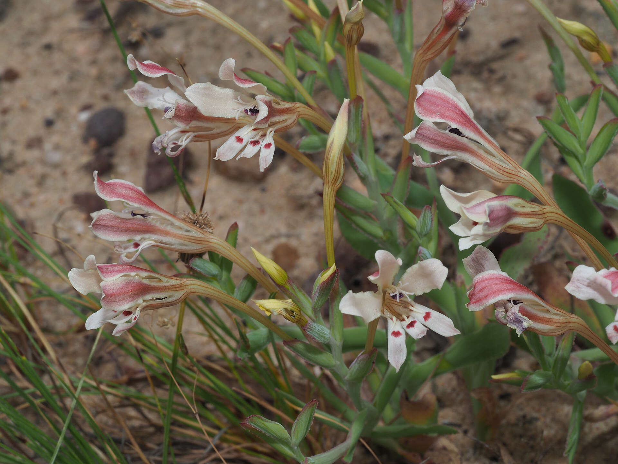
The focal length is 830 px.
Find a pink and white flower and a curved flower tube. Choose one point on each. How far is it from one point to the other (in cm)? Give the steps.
Pink and white flower: at (215, 112), depth ~ 20.5 cm
Curved flower tube: at (145, 294), depth ~ 19.7 cm
Gap across the image ~ 4.7 cm
Depth gap = 20.5 - 19.7 = 0.8 cm
Total distance = sqrt(gap across the image**2 + depth gap**2) = sqrt(4.7**2 + 0.8**2) = 4.8 cm
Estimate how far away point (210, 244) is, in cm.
21.4
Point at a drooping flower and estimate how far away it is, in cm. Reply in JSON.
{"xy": [159, 229], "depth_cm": 20.9}
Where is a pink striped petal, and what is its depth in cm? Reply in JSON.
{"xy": [128, 195], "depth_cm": 20.6}
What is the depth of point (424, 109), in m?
0.19
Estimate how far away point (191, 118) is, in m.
0.21
